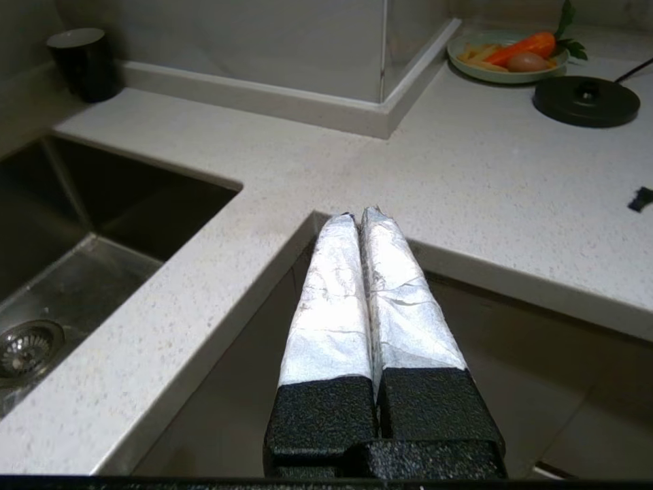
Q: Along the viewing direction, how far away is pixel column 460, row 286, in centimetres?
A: It's about 47.7 cm away.
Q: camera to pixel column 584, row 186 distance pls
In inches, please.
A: I'd estimate 20.4 in.
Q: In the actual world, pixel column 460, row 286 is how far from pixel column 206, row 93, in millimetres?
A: About 479 mm.
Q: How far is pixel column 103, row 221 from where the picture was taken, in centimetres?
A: Maybe 73.3 cm.
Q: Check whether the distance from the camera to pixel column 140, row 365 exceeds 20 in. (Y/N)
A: N
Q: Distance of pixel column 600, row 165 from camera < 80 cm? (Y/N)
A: Y
